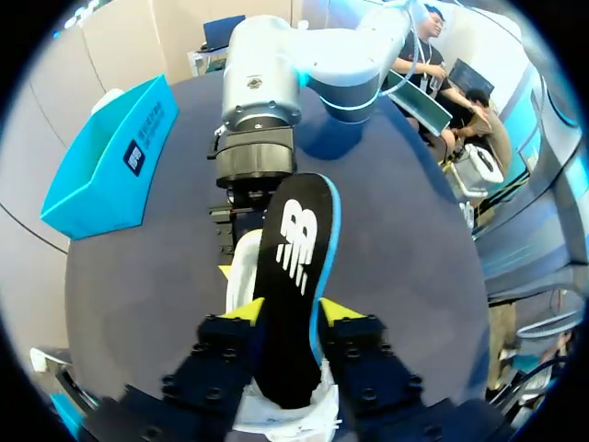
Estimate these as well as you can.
Distance of the point at 292,246 relative to the point at 426,277 (cm)? No need to be exact. Tell me briefly.

Close to 26 cm.

Distance of the point at 277,88 relative to the point at 331,99 (cm)? No need to be exact. Tell me briefly.

Close to 10 cm.

Distance of the point at 169,263 relative to the point at 180,149 (cm)? No need to be exact. Tell me briefly.

Close to 25 cm.

Where along the depth axis is the point at 292,246, counting from the camera (cm)? No need to be exact. Tell me briefly.

12 cm or so.

Which one is more distant from the lens: the point at 277,88 or the point at 331,99? Tell me briefly.

The point at 331,99 is the more distant one.

How much further away from here is the point at 180,149 than the point at 169,263 (cm)? No need to be exact. Tell me briefly.

Depth difference is 10 cm.

